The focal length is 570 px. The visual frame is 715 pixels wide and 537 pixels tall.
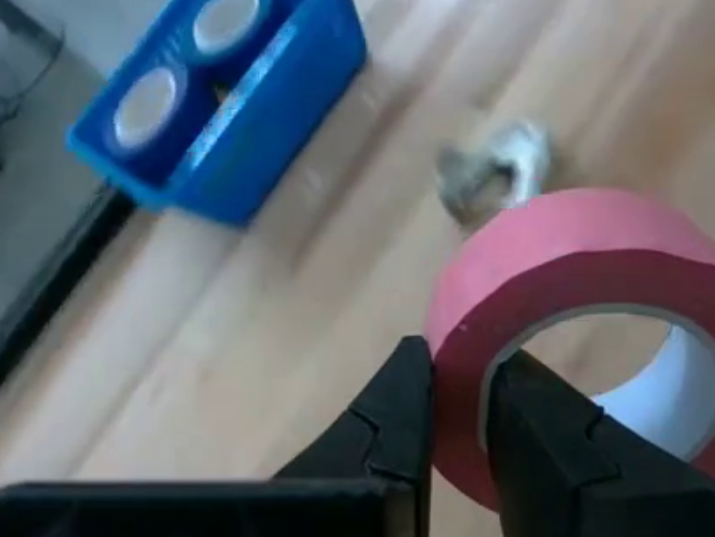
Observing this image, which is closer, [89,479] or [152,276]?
[89,479]

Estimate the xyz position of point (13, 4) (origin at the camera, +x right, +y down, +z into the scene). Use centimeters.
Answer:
(-164.2, -126.5, 288.8)

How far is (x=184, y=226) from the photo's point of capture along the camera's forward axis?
1.134ft

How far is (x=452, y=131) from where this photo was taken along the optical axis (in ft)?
0.915

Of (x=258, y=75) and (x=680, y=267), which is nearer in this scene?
(x=680, y=267)

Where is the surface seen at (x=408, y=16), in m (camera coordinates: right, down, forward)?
(0.030, -0.145, 0.330)

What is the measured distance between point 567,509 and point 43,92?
3079mm

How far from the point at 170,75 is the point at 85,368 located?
0.169 m

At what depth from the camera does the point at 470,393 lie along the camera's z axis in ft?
0.305

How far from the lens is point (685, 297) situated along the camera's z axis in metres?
0.083

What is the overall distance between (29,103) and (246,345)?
9.518 ft

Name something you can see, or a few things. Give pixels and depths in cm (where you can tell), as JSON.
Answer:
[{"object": "blue bin", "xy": [225, 87]}, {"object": "pinkish-red tape roll", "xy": [613, 343], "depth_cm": 20.0}]

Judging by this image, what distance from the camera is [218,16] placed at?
0.321 metres

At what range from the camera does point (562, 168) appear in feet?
0.788

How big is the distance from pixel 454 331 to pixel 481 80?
0.225 metres

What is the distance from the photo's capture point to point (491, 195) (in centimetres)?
25.0

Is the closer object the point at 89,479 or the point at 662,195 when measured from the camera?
the point at 662,195

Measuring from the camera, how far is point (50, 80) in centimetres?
268.7
